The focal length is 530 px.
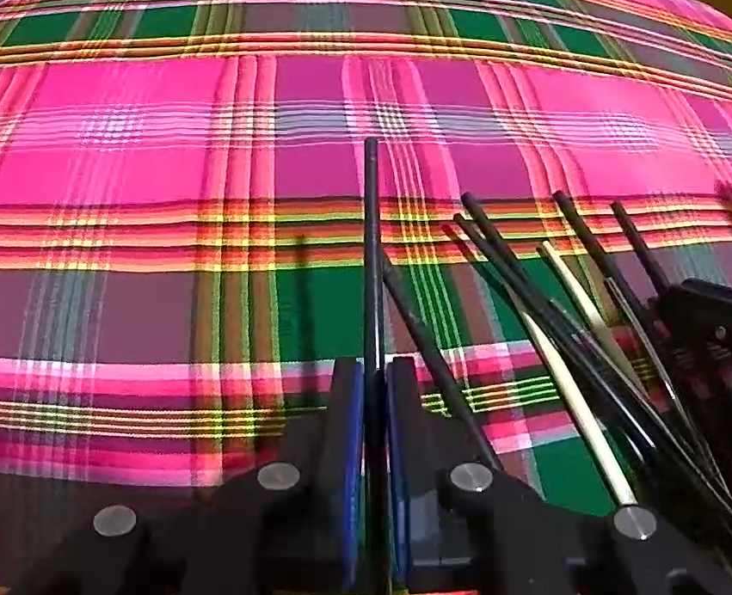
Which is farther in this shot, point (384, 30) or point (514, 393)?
point (384, 30)

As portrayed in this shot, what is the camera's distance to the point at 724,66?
373mm

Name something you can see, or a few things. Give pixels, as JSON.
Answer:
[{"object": "black chopstick", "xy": [373, 238]}]

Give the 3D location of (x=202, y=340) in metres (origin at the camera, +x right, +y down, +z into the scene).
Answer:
(-0.054, 0.015, 0.169)

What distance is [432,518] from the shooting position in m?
0.08

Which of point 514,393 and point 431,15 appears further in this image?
point 431,15

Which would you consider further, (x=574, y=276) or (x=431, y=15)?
(x=431, y=15)

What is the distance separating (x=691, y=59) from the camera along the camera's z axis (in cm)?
35.5

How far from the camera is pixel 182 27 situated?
10.39 inches

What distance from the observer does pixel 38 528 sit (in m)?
0.13

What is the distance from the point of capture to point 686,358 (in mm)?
192

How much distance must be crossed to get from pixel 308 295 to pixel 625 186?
171mm

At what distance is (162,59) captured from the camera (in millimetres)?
246

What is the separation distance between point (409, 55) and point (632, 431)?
0.23 meters

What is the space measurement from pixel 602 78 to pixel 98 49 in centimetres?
31.0

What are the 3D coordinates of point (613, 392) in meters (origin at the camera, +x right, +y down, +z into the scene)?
(0.090, 0.037, 0.177)

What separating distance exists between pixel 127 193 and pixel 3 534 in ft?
0.45

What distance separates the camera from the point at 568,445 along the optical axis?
6.62 inches
